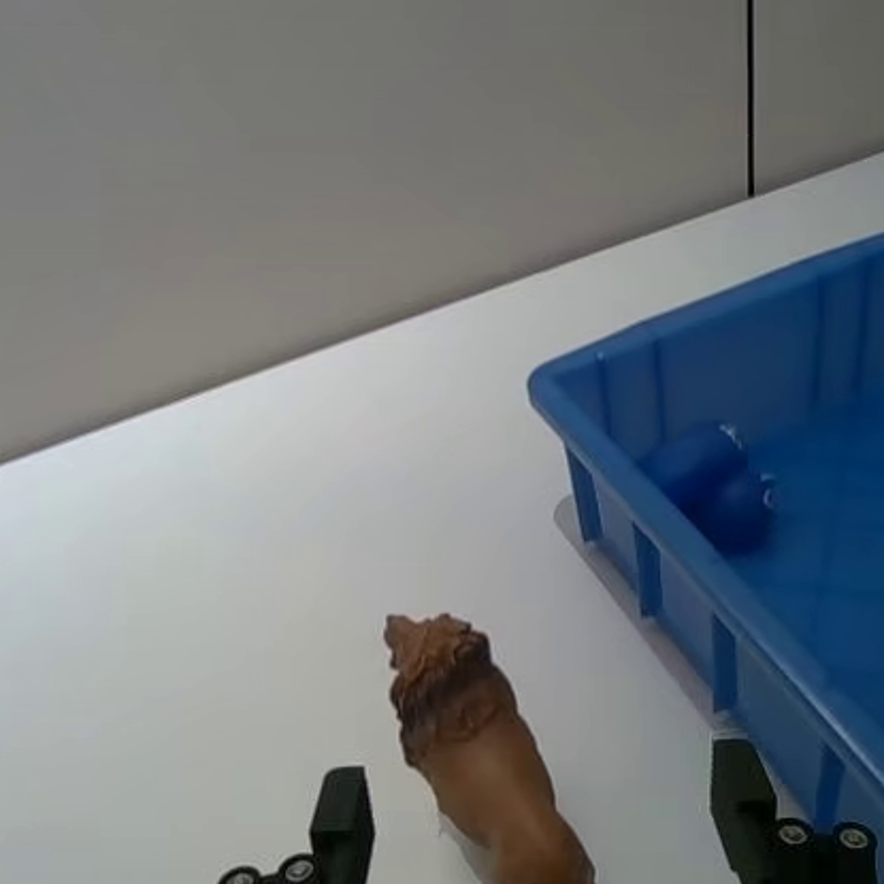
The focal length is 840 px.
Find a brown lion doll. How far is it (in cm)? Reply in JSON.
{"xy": [484, 778], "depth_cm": 19.9}
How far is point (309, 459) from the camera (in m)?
0.407
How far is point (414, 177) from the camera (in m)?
0.473
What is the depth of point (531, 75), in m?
0.467
